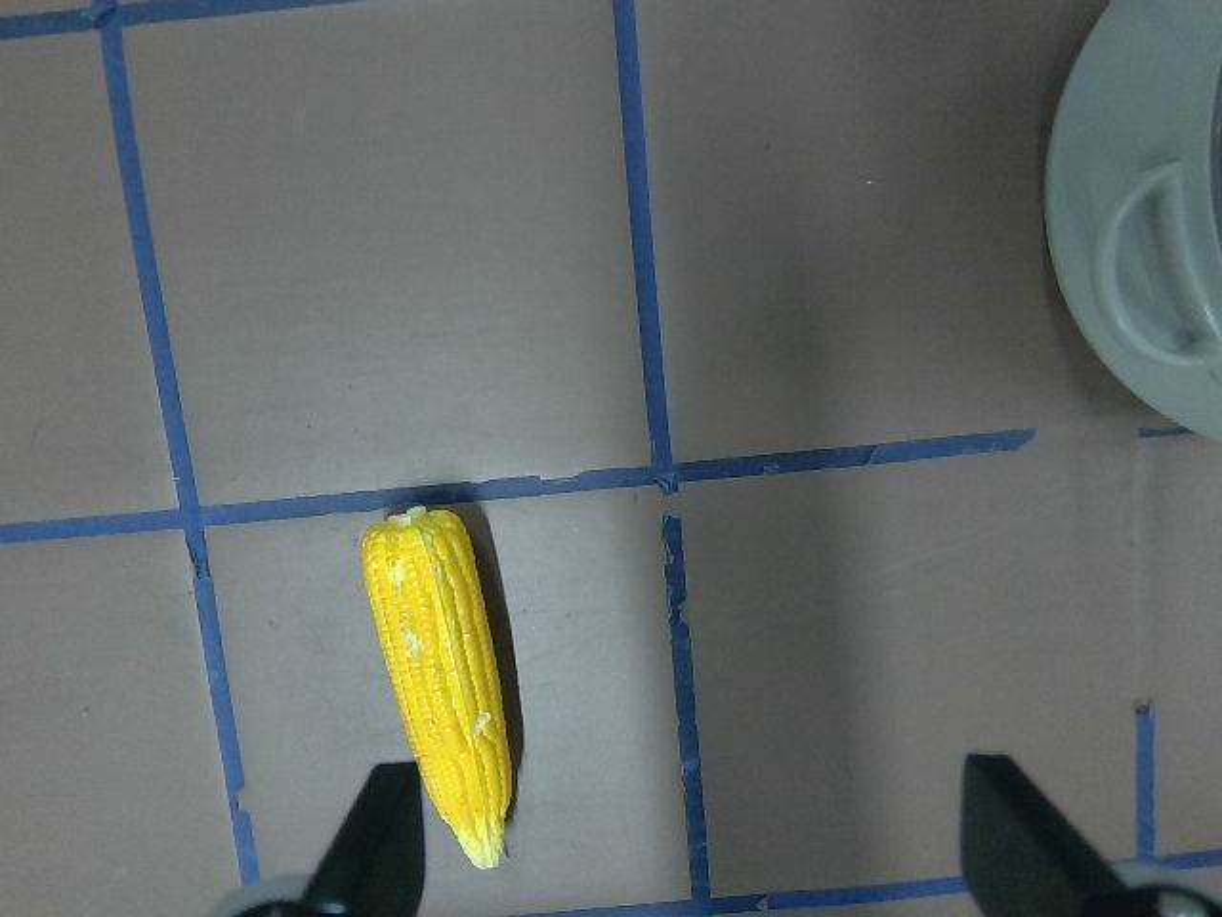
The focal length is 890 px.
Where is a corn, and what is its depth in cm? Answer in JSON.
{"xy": [422, 581], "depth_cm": 40.4}
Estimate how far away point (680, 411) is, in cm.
43.9
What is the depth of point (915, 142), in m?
0.419
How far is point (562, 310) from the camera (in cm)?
43.1
